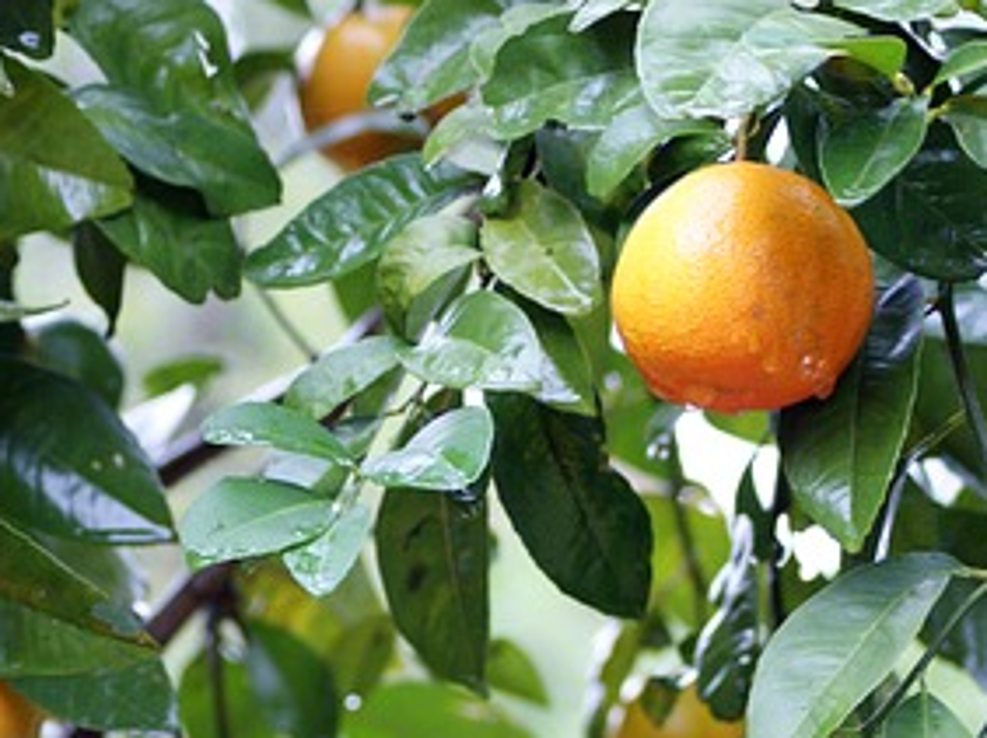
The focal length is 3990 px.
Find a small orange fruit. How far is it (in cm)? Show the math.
Position in the image: (743, 288)
Endpoints: (614, 320), (869, 260)
Span in pixels = √((869 - 614)² + (320 - 260)²) = 262 px
Actual span ≈ 6.3 cm
Depth = focal length · actual span / span in pixels = 3990 · 6.3 / 262 = 95.9 cm
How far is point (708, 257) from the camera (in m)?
0.957
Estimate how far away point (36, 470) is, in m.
1.128
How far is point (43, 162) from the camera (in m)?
1.079
